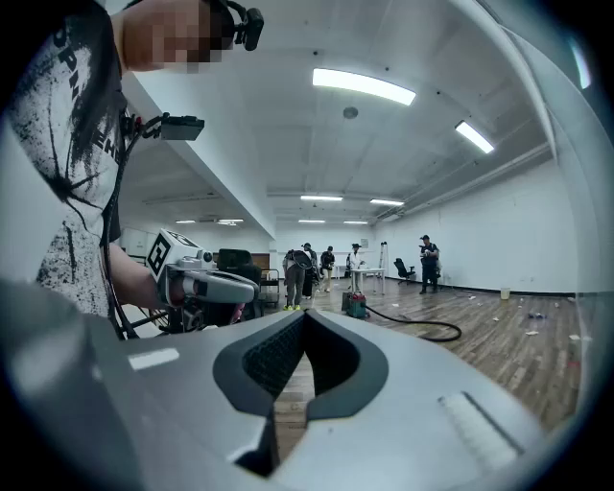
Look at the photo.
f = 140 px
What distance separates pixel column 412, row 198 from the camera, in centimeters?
approx. 439.5 centimeters
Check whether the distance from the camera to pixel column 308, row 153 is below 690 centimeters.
yes
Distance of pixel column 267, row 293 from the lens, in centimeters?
approx. 371.9 centimeters
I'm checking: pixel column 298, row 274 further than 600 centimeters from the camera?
no
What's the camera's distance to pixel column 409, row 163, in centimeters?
approx. 343.5 centimeters
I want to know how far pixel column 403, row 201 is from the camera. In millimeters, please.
approx. 4347 millimeters
